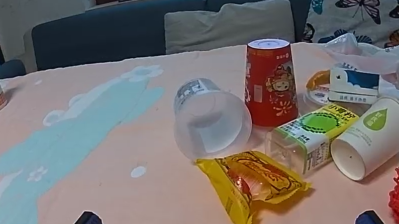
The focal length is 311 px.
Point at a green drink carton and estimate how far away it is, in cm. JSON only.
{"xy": [309, 137], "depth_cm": 32.5}
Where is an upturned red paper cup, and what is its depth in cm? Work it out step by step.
Location: (271, 83)
Edges: (244, 85), (295, 81)
Apparent span = sqrt((295 - 244)^2 + (85 - 81)^2) = 51 px
Real span ≈ 6.6 cm
Distance from the camera = focal length * real span / apparent span = 311 * 6.6 / 51 = 40.2 cm
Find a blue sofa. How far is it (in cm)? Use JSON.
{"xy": [135, 32], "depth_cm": 145.0}
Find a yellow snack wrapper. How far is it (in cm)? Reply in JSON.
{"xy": [252, 187], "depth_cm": 28.8}
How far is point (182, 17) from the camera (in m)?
1.368
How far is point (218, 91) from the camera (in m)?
0.347
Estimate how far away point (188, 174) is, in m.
0.365
